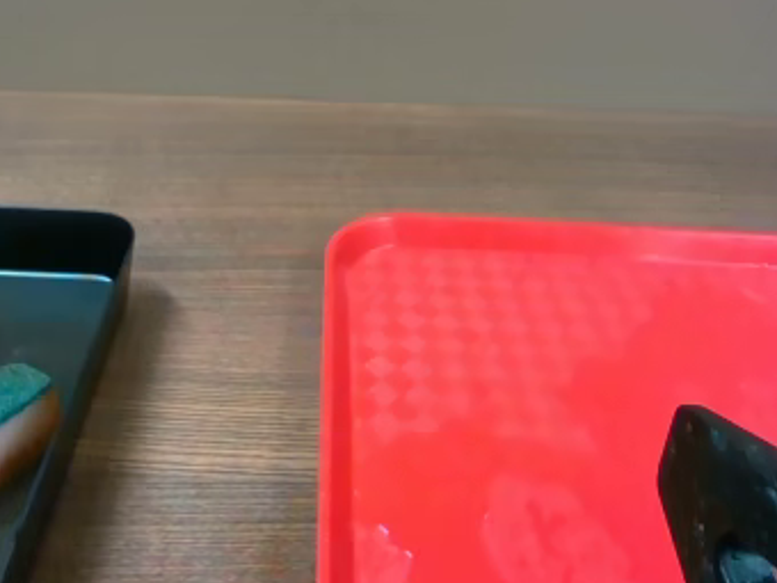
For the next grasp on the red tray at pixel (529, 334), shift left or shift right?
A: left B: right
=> B
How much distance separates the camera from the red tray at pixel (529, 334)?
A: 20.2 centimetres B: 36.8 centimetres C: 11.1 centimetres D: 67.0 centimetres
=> B
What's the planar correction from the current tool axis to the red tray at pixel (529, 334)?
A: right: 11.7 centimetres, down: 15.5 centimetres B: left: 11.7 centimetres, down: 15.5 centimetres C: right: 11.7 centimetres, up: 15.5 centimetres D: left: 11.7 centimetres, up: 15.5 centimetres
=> A
